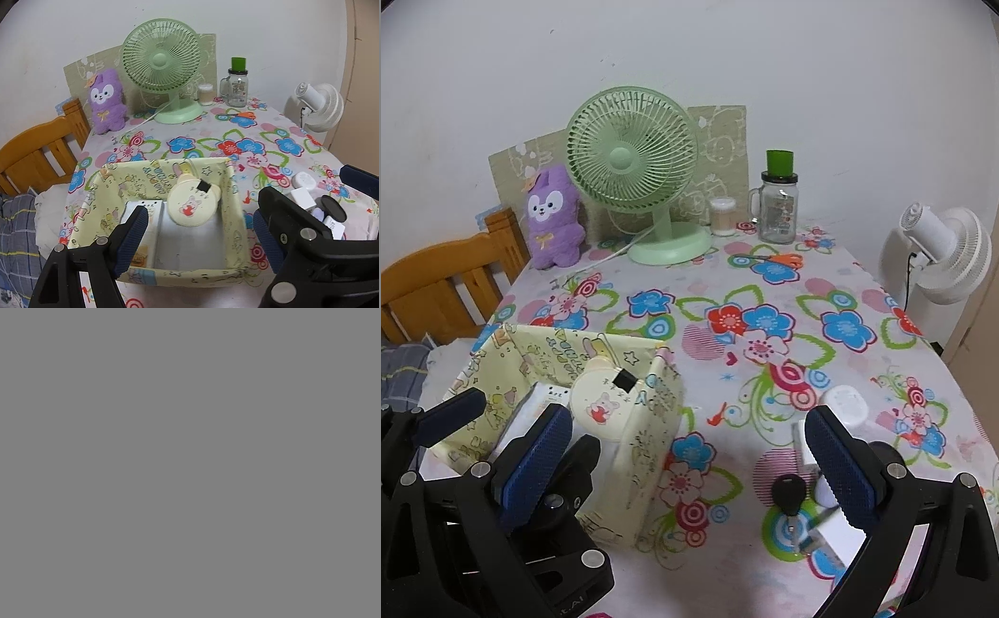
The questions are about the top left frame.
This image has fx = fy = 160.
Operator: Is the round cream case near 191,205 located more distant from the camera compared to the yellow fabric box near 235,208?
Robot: Yes.
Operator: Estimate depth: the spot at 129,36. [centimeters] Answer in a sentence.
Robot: In this image, the depth of the spot at 129,36 is roughly 31.4 centimeters.
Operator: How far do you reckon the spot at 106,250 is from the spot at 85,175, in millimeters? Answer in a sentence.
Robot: The direct distance between the spot at 106,250 and the spot at 85,175 works out to 381 millimeters.
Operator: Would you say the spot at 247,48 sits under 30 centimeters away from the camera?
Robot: No.
